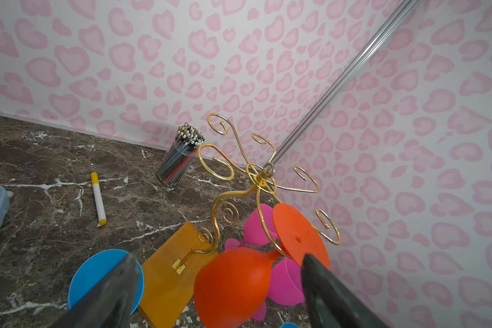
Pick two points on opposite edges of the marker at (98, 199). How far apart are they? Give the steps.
Actual size ≈ 13.6 cm
Edges: (95, 172), (102, 225)
Size in pixels = √((102 − 95)² + (225 − 172)²) = 53 px
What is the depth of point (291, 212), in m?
0.228
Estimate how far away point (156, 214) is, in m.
0.532
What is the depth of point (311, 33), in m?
0.675
